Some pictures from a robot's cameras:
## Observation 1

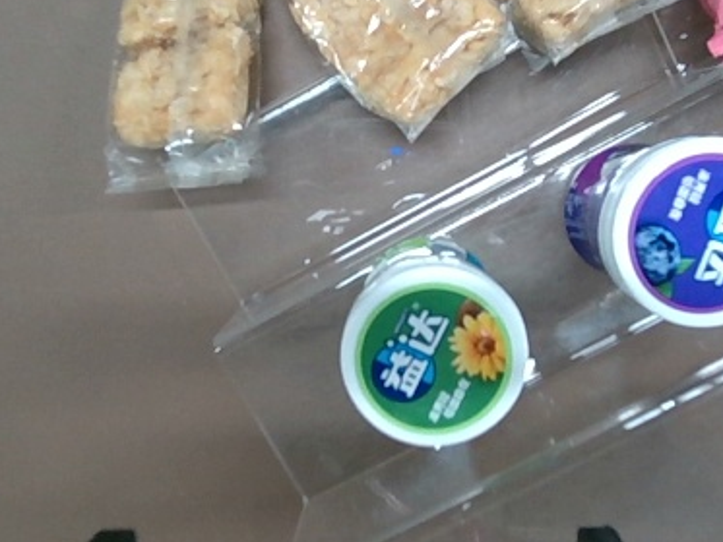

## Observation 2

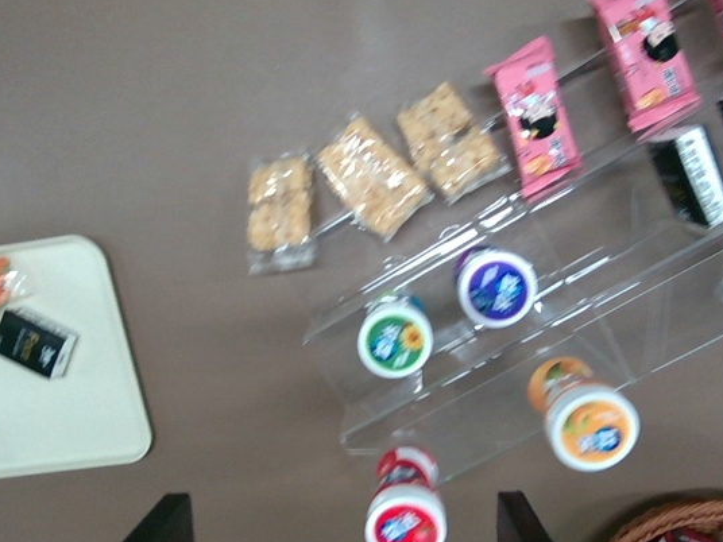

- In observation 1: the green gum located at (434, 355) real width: 2.2 inches
